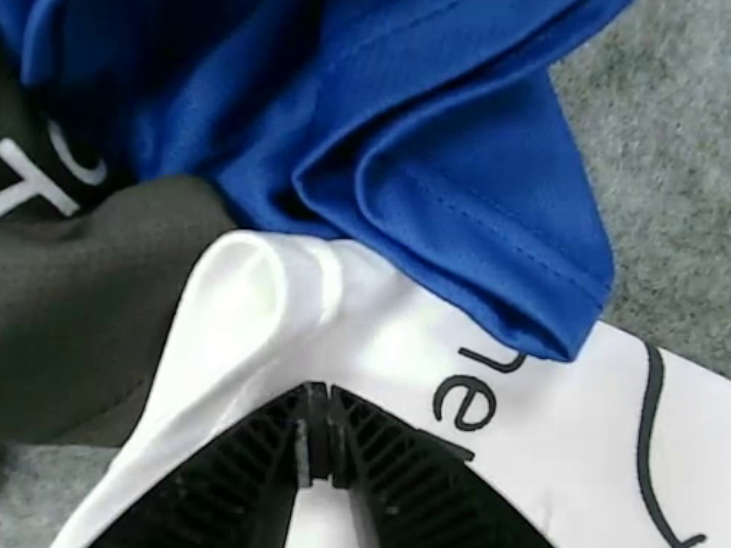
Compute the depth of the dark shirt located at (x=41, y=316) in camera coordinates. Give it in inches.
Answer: Somewhere near 4.0 in.
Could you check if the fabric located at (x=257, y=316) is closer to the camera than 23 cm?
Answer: yes
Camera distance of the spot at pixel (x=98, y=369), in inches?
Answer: 4.5 in from the camera.
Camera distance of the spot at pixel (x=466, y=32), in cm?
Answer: 10.4 cm from the camera.
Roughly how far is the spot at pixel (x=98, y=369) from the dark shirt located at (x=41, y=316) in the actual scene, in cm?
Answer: About 1.6 cm apart.
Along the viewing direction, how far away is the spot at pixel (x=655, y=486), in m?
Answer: About 0.133 m from the camera.
